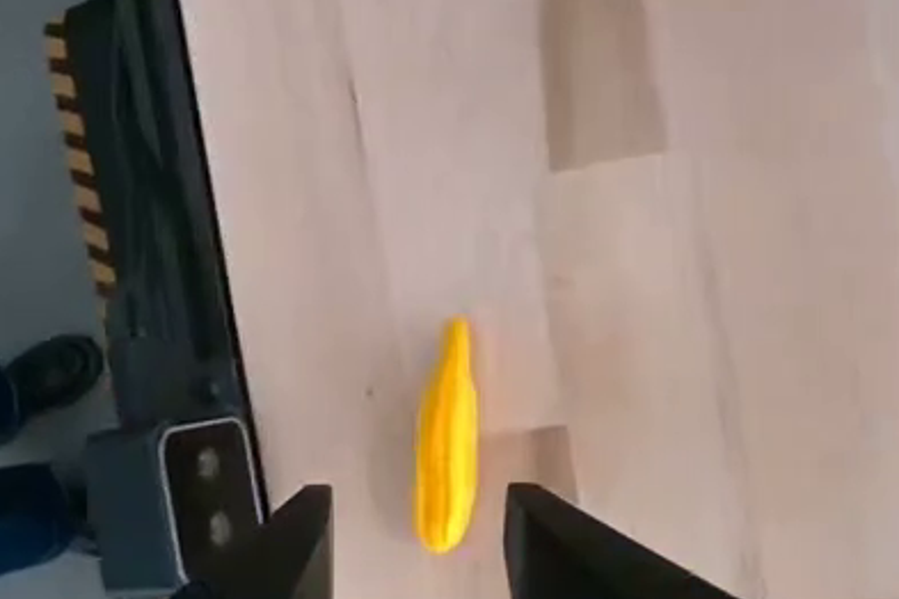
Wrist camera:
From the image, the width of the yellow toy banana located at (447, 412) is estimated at 16mm.
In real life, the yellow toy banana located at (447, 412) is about 67mm long.
